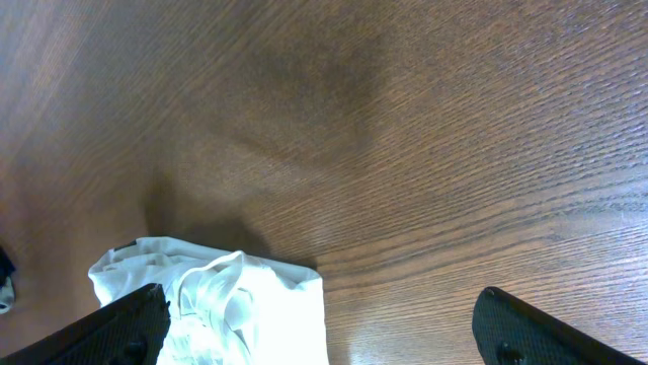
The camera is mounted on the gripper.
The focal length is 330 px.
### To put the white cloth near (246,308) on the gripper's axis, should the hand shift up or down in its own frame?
down

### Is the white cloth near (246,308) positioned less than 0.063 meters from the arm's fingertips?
no

